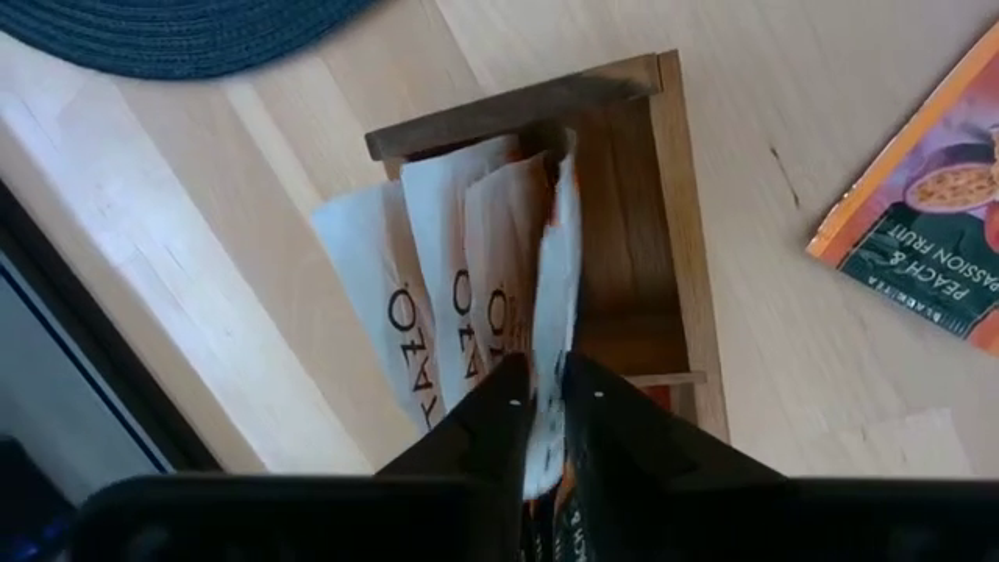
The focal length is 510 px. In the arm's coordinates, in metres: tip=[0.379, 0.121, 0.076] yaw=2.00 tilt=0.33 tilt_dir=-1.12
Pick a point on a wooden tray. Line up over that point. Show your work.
Wooden tray: at (647, 311)
Where the gripper would land: (603, 269)
Error right in the picture ≈ 0.016 m
Error up in the picture ≈ -0.014 m
Picture right, in the arm's axes = (cos(yaw), sin(yaw)) = (cos(2.00), sin(2.00)) = (-0.416, 0.909)
Picture up, in the arm's axes = (-sin(yaw), cos(yaw)) = (-0.909, -0.416)
Move = error right × picture right + error up × picture up = 0.016 × (-0.416, 0.909) + (-0.014) × (-0.909, -0.416) = (0.006, 0.020) m
Goal = tip + move = (0.379, 0.121) + (0.006, 0.020) = (0.385, 0.141) m
Length of the move = √(0.006² + 0.020²) = 0.021 m
Lined up to begin with (within 0.02 m)? 0.021 ≥ 0.02, so no
